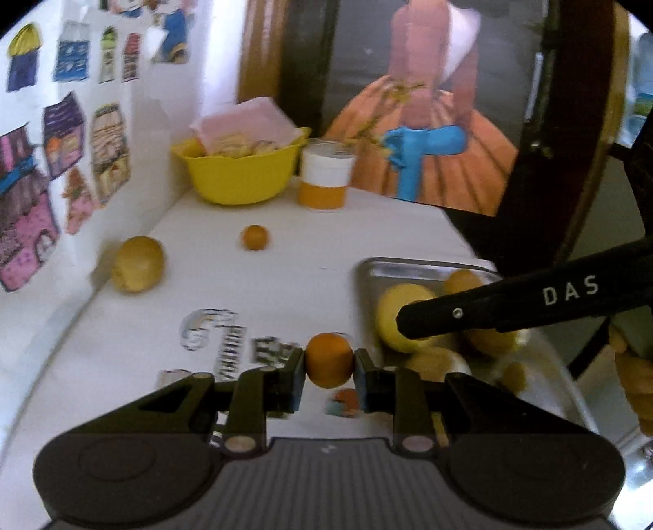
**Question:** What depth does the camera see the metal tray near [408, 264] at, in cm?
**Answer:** Its depth is about 35.1 centimetres.

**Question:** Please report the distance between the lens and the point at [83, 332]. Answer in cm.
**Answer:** Close to 20.6 centimetres.

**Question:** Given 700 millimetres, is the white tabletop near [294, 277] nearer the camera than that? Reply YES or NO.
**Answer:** YES

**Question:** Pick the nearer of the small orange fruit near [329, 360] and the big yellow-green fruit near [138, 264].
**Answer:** I'd say the small orange fruit.

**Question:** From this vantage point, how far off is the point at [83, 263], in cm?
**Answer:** Somewhere near 21.0 centimetres.

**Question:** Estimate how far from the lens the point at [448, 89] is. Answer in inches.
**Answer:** It's 25.0 inches away.

